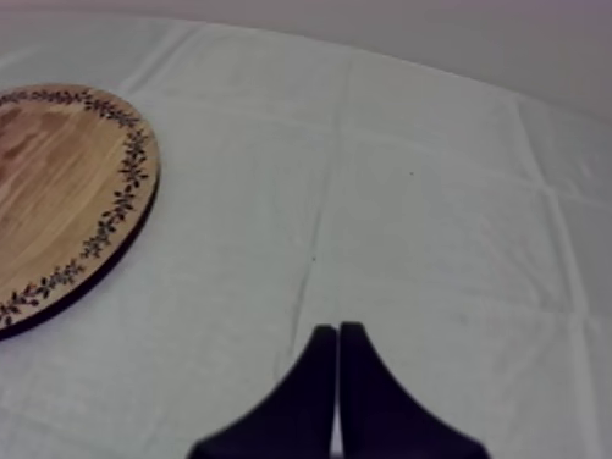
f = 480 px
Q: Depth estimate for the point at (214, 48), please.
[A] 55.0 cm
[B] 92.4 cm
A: [A] 55.0 cm
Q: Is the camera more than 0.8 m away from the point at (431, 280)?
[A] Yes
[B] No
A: [B] No
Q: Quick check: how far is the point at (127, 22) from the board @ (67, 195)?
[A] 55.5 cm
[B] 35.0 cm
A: [B] 35.0 cm
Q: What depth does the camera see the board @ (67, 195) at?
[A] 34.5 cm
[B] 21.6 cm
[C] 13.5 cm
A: [A] 34.5 cm
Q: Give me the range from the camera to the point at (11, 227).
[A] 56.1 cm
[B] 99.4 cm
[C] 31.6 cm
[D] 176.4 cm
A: [C] 31.6 cm
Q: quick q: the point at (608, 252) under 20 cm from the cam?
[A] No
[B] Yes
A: [A] No
